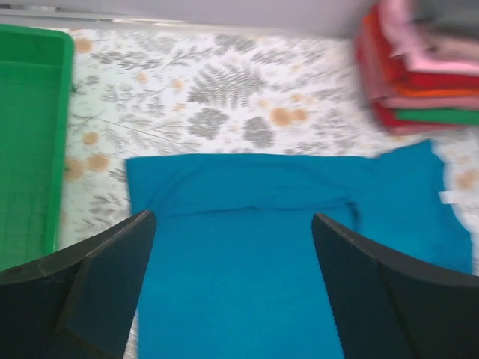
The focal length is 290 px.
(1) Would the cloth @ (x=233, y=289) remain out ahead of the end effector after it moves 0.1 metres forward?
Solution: No
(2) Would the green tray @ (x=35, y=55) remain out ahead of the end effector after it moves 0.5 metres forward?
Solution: No
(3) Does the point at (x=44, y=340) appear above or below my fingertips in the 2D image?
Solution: Below
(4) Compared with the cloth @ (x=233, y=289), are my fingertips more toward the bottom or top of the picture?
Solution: Top
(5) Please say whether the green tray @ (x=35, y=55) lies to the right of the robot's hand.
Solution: No
